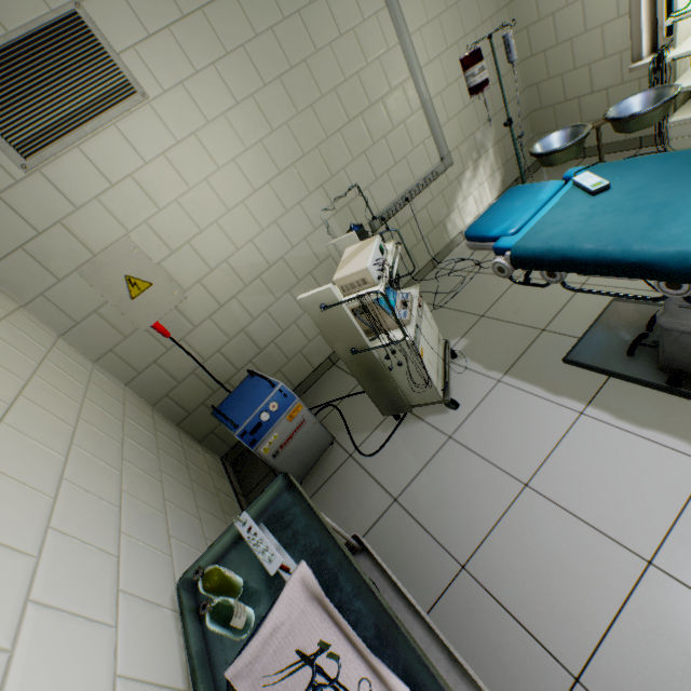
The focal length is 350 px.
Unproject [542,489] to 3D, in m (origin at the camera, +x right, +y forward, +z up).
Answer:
(0.95, 1.67, -0.70)

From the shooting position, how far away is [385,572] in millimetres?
1526

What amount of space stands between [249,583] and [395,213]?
3.00 meters

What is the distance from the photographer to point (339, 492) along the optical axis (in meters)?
2.25

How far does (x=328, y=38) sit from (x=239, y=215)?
1478 millimetres

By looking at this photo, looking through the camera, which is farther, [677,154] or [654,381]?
[654,381]

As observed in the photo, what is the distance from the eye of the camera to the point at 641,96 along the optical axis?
7.72 ft

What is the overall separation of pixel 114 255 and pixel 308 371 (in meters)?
1.74

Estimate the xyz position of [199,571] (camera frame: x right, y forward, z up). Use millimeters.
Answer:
(-453, 1069, -700)

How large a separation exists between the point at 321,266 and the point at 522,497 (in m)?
2.23

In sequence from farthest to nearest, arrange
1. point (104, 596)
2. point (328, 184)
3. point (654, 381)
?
point (328, 184)
point (654, 381)
point (104, 596)

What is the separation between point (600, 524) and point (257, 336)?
2.46 meters

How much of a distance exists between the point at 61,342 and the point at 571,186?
3061 millimetres

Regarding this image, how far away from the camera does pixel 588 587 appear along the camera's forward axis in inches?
53.1

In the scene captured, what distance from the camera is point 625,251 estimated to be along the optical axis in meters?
1.29

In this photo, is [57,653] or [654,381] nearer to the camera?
[57,653]

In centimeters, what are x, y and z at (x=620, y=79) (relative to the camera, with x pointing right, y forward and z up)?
(248, 312, 240)

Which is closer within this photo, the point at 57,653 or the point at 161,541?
the point at 57,653

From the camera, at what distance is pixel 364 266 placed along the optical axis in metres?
1.74

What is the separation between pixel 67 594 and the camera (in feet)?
2.96

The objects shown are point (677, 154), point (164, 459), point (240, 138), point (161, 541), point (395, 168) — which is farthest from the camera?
point (395, 168)

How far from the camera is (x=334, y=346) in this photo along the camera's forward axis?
2.00 metres

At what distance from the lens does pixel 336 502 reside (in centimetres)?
221
